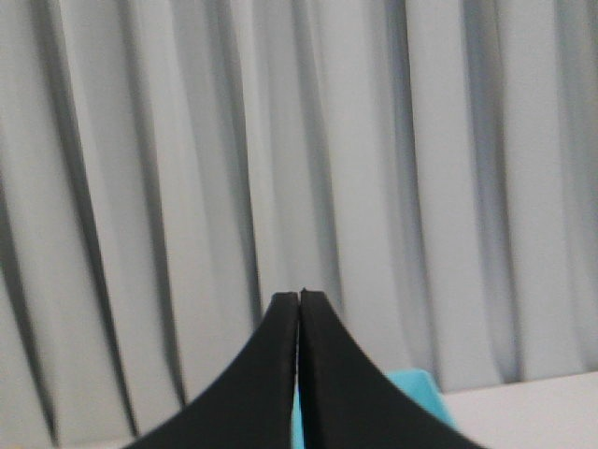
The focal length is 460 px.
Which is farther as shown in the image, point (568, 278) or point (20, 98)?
point (568, 278)

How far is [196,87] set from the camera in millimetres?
617

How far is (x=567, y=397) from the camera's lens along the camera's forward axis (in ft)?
2.076

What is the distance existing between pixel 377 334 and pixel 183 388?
0.984 feet

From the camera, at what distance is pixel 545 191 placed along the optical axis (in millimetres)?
636

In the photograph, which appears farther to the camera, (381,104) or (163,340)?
(163,340)

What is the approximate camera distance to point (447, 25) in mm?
597

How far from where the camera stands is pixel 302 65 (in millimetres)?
632

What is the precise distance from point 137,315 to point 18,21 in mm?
419

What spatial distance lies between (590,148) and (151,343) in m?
0.671

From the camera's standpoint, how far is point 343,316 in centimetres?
67.9

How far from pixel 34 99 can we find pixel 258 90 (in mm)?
299

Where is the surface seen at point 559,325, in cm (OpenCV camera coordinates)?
(38.0, 16.1, 67.1)

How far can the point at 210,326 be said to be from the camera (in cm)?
65.6

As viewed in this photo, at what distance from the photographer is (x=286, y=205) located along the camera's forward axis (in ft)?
2.102

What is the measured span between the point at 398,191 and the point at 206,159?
0.895 feet

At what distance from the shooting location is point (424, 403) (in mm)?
521

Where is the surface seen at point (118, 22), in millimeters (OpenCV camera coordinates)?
(-238, -255, 621)

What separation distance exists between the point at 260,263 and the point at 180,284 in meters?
0.116

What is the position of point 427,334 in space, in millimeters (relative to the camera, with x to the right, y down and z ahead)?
(195, 179, 685)
